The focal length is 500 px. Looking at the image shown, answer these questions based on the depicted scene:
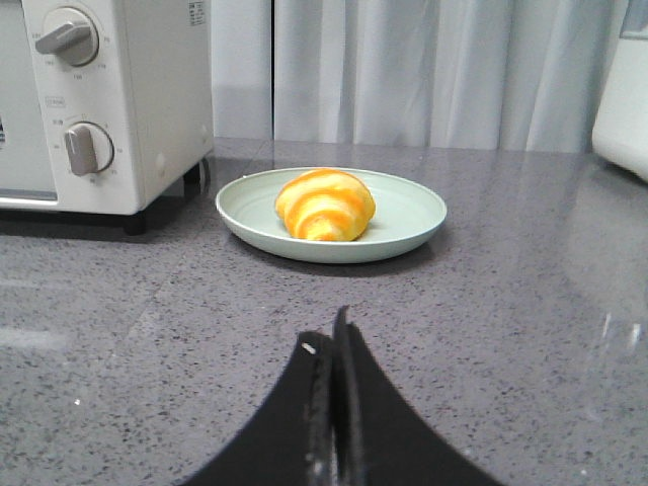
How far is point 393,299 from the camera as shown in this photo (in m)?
0.33

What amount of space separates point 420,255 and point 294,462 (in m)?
0.34

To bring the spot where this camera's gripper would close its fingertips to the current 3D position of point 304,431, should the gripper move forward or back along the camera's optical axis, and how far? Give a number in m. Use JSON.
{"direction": "back", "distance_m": 0.043}

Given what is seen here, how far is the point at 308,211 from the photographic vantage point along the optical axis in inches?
15.08

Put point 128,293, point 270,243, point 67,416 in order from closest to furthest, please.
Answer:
point 67,416
point 128,293
point 270,243

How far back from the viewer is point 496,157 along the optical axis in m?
0.72

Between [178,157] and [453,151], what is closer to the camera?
[178,157]

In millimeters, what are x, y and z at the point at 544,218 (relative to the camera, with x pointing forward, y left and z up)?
(491, -218, 13)

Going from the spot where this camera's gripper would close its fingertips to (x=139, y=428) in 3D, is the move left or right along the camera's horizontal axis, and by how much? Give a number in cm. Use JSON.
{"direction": "left", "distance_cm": 8.3}

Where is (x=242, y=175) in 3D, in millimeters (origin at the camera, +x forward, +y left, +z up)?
(588, 93, 66)

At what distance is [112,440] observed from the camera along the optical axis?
8.49 inches

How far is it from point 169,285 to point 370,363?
271 mm

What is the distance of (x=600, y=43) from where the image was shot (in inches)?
27.24

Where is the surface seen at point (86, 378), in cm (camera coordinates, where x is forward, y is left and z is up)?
(25.2, 11.7, -7.4)

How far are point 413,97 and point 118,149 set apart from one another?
486 millimetres

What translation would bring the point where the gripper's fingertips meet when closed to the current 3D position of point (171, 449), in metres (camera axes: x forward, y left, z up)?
(0.096, 0.066, -0.060)

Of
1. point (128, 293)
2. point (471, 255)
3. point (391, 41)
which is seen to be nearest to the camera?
point (128, 293)

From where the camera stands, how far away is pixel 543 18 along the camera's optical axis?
684 millimetres

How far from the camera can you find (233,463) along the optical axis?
0.07 m

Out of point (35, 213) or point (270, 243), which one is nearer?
point (270, 243)

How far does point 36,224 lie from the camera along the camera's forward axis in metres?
0.43

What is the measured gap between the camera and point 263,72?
2.392 feet

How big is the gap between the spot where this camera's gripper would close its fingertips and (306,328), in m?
0.18

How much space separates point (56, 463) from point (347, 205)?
25.6 cm

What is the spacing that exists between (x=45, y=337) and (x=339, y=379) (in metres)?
0.25

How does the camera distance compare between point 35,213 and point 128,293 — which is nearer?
point 128,293
